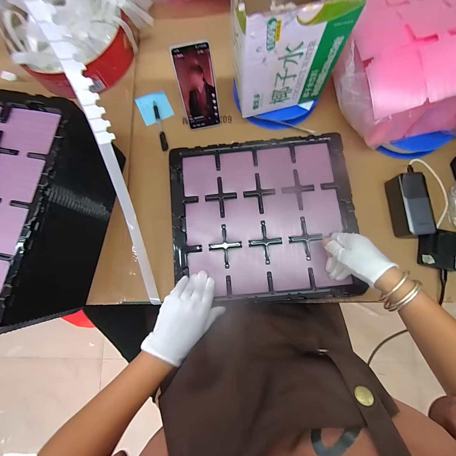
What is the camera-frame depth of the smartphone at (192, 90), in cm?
49.0
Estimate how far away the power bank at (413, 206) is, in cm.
48.0
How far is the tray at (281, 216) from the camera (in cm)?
46.7
